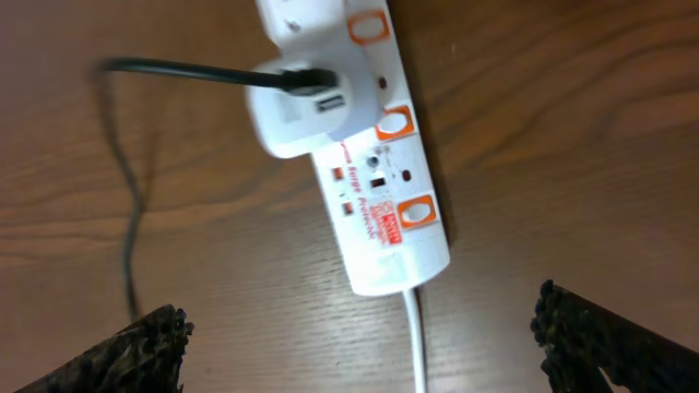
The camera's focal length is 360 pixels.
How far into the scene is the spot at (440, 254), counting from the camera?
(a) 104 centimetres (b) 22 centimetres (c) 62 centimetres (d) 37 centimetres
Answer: b
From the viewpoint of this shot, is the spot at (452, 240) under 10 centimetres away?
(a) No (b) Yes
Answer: a
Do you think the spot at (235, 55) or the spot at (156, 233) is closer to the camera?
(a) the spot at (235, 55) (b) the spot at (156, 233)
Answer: a
